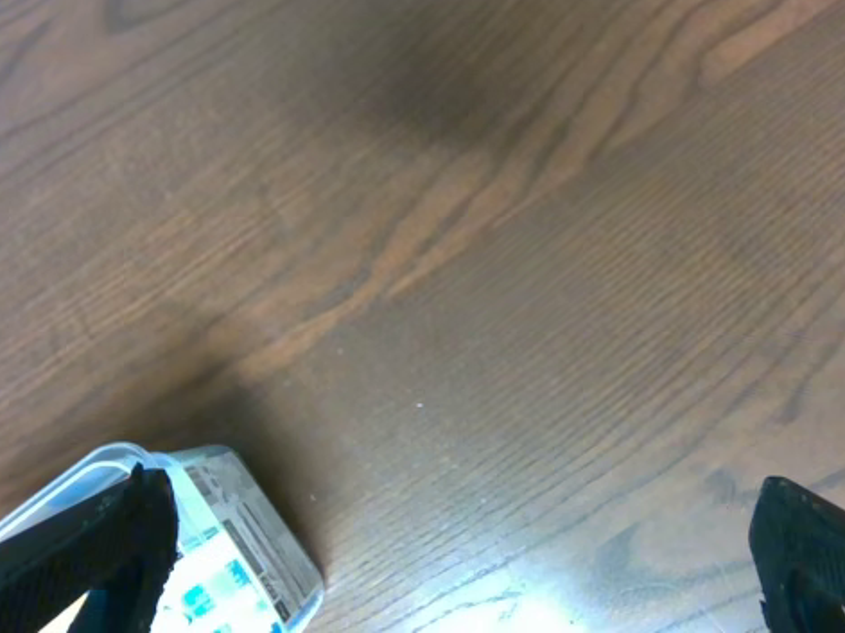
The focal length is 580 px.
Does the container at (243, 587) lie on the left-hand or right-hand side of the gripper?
left
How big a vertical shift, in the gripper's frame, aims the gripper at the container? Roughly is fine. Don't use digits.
down sixteen centimetres
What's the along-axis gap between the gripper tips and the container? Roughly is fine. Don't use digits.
twelve centimetres
